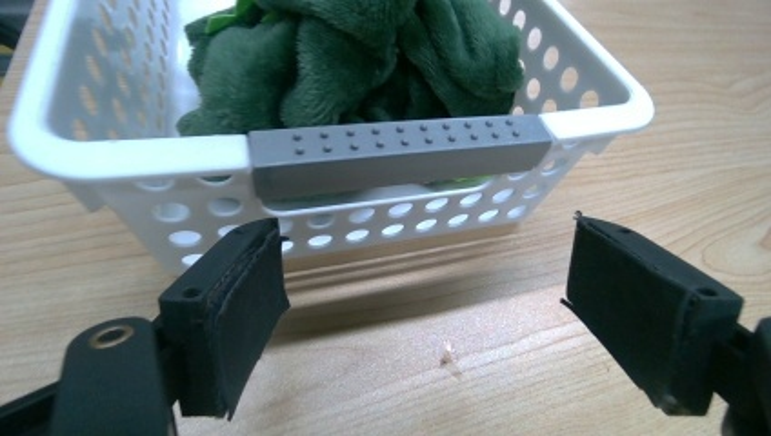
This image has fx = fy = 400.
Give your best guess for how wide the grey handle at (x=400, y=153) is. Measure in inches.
0.6 in
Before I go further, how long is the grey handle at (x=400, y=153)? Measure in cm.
7.8 cm
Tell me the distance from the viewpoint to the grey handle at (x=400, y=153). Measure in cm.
9.6 cm
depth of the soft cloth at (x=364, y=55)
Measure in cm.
13.0 cm
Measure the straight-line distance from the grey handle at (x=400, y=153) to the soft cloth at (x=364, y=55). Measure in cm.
5.2 cm
